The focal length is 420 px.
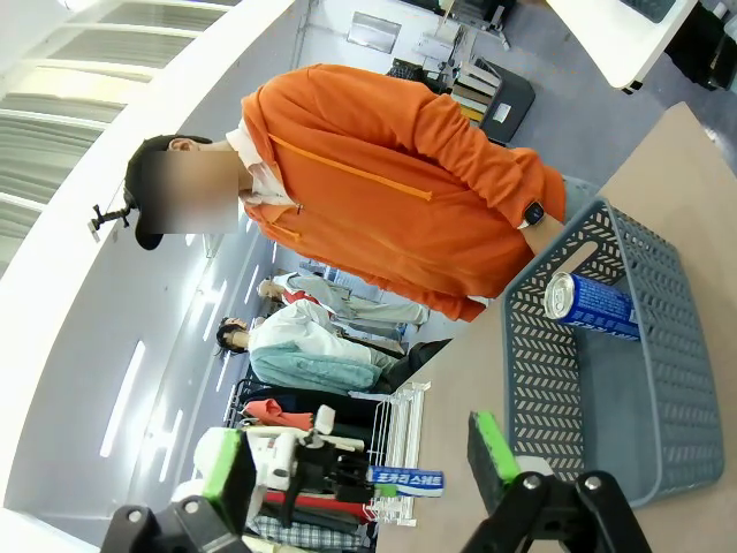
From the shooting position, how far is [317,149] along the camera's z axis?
0.631 metres

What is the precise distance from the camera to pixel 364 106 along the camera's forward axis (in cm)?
59.4

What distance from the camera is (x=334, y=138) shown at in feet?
2.035

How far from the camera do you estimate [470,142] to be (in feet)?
1.951

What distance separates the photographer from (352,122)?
609mm

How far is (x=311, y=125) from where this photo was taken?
24.41 inches

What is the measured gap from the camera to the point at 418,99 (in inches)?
22.98
